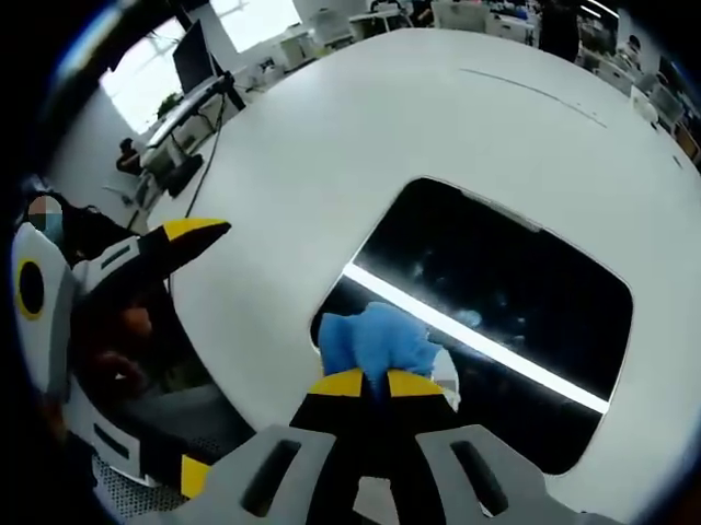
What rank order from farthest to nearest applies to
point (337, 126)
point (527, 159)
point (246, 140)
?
point (246, 140) → point (337, 126) → point (527, 159)

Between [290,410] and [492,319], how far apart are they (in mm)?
152

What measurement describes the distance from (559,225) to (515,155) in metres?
0.088

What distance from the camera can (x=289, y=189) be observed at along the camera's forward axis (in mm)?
226

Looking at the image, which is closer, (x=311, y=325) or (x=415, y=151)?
(x=311, y=325)

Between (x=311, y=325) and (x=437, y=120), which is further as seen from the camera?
(x=437, y=120)

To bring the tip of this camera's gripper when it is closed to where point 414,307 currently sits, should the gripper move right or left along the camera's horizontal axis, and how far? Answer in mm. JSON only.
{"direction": "right", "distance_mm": 21}

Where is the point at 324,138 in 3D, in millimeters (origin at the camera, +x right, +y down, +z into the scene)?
(-50, -161, 253)

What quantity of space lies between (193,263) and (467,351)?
295mm

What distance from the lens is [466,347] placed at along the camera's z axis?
126 mm

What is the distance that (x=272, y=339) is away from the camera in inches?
6.41

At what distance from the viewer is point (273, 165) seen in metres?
0.256

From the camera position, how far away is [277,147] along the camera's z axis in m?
0.275

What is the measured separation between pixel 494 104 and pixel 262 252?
0.348 meters

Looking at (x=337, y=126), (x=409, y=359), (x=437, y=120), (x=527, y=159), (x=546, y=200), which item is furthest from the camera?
(x=337, y=126)

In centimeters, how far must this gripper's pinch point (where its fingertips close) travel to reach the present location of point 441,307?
4.9

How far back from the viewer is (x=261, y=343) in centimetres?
16.4

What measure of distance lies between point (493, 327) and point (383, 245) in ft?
0.314

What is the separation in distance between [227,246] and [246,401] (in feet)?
0.521

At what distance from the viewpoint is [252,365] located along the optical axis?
0.516 ft

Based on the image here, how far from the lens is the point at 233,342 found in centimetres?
16.9

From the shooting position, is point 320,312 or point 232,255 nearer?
point 320,312

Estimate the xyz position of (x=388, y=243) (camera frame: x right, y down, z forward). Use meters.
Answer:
(0.017, -0.017, 0.168)

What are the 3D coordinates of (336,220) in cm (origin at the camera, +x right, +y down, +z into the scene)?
(-2.4, -4.0, 19.3)

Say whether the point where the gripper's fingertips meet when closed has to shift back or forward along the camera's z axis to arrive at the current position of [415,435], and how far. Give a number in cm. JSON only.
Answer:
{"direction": "back", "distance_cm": 7.0}

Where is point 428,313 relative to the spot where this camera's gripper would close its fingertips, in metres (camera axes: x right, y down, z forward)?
(0.029, -0.026, 0.013)

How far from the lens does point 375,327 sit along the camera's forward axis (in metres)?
0.113
